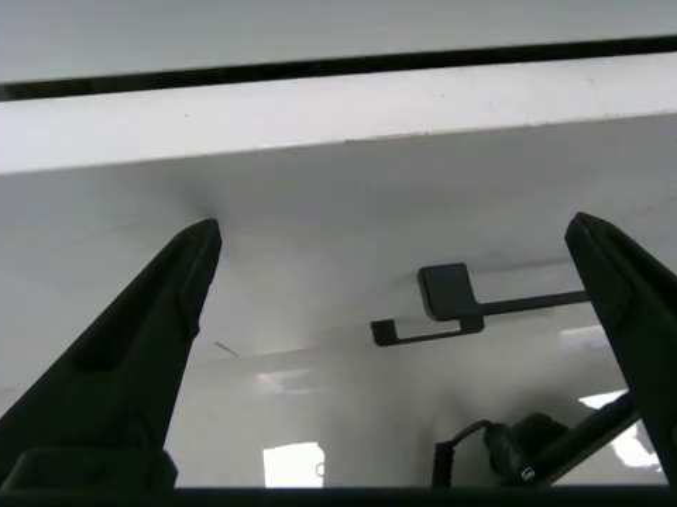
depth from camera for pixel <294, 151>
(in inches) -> Estimated at 4.0 inches.
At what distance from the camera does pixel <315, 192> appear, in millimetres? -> Somewhere near 119 millimetres.
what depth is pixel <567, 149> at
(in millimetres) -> Roughly 114 millimetres from the viewpoint.
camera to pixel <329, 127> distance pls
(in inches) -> Maybe 4.0 inches.
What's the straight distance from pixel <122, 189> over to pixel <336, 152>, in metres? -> About 0.049 metres apart.
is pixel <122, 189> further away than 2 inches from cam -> yes
